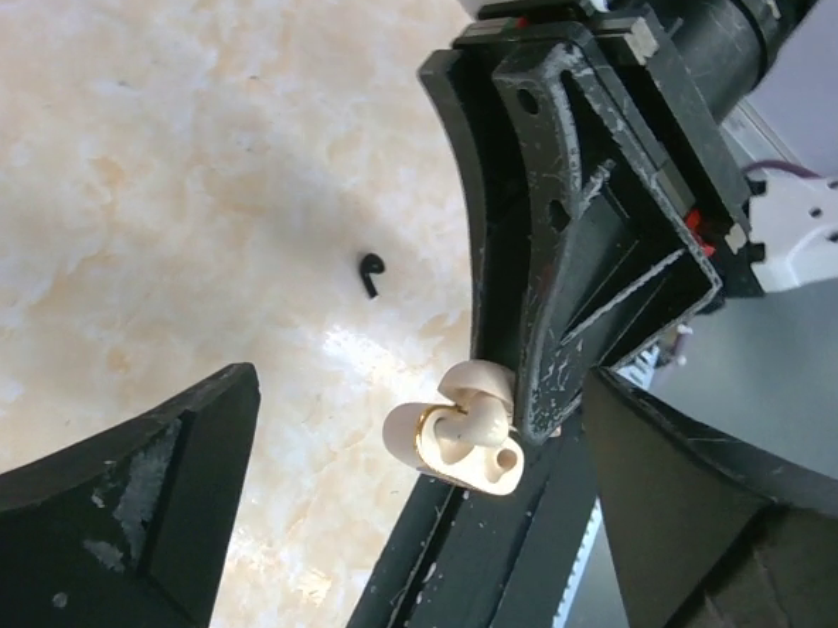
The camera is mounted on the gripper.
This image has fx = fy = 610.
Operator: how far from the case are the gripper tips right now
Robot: 6.0 cm.
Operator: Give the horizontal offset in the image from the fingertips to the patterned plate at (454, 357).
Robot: I can't tell, because I don't see any patterned plate.
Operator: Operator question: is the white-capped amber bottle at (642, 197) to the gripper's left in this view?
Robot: I can't tell, because I don't see any white-capped amber bottle.
